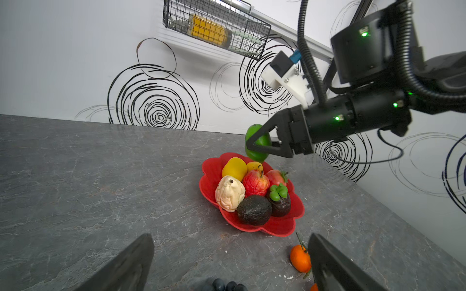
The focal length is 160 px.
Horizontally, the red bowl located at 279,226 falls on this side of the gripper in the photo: right
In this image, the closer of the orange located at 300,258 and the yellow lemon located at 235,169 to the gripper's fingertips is the orange.
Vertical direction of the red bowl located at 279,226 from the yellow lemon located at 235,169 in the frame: down
